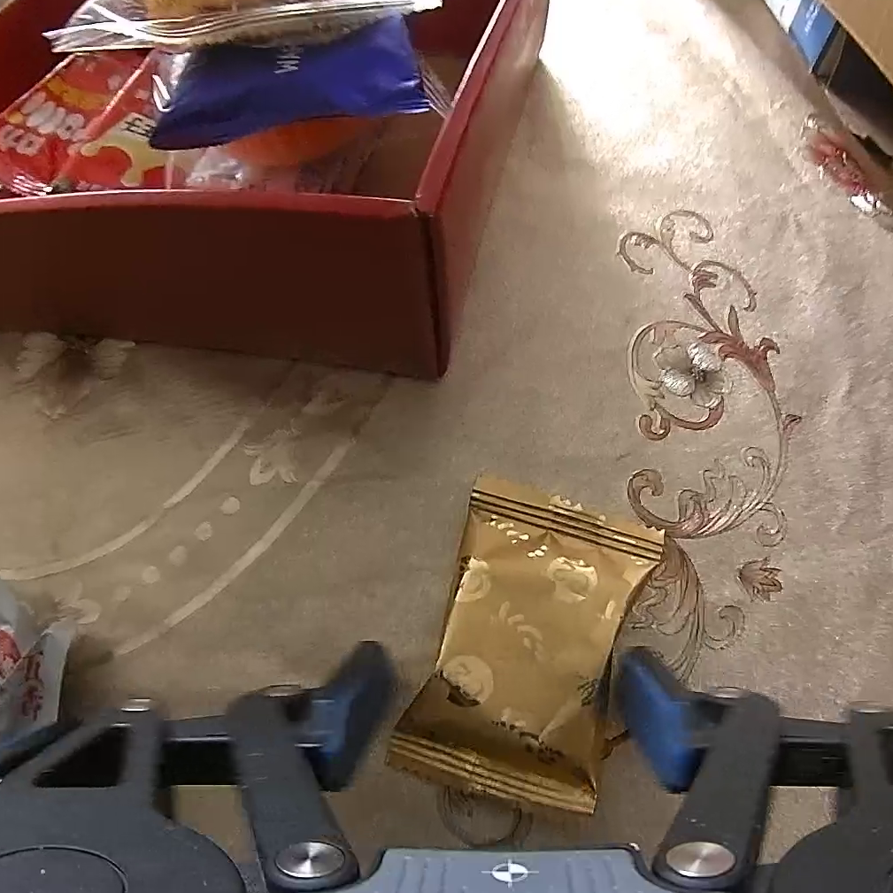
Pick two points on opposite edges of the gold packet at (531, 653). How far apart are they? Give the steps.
Physical size ~ 7.3 cm
Edges: (486, 794), (579, 505)
Size in the image = sqrt((579 - 486)**2 + (794 - 505)**2) = 304 px
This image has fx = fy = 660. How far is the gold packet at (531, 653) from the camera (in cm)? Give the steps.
Distance = focal length * physical size / size in the image = 660 * 7.3 / 304 = 15.8 cm
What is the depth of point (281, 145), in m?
0.174
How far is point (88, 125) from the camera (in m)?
0.189
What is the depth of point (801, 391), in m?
0.185
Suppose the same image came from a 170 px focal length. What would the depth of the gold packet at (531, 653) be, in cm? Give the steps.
Distance = focal length * physical size / size in the image = 170 * 7.3 / 304 = 4.1 cm
